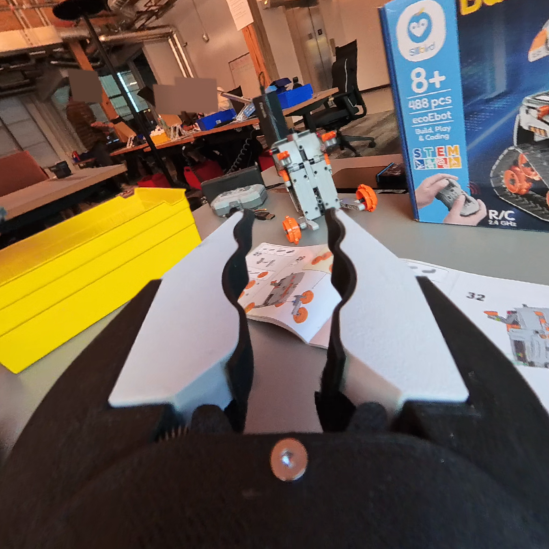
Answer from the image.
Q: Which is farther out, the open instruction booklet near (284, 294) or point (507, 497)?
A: open instruction booklet near (284, 294)
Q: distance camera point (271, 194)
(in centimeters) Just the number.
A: 64.4
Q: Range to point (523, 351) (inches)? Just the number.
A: 7.8
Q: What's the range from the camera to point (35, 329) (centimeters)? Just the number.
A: 39.0
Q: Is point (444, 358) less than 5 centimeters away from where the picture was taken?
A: nope
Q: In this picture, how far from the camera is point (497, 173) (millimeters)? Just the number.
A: 270
